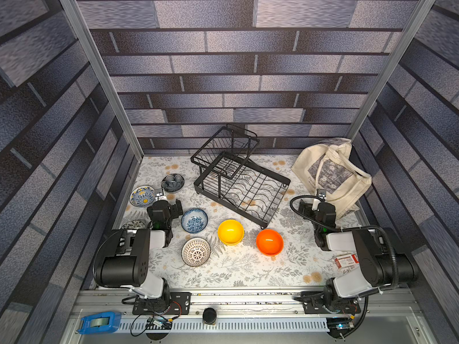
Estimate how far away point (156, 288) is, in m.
0.63
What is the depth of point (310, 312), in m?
0.74
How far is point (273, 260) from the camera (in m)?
0.86
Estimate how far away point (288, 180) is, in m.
1.04
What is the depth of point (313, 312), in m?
0.74
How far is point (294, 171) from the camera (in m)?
1.16
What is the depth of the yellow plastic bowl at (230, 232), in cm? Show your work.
Actual span ≈ 11.5 cm
Edges: (217, 232), (244, 232)
Span in the image = 244 − 217 = 27 px
Focal length ≈ 210 px
Depth = focal length × actual span ÷ span in the image = 210 × 11.5 ÷ 27 = 89.4 cm
